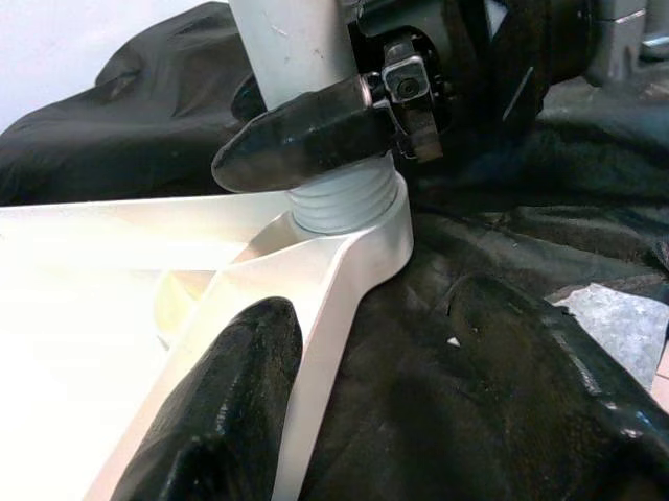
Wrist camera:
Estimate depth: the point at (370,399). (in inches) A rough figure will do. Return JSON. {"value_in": 6}
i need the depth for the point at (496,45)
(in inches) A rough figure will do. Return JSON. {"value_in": 5}
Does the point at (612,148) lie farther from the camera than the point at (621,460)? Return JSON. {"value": true}
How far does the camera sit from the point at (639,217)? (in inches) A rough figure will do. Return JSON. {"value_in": 7}
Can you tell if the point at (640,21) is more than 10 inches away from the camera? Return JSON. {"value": false}
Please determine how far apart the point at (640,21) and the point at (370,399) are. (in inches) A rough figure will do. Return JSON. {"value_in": 6}
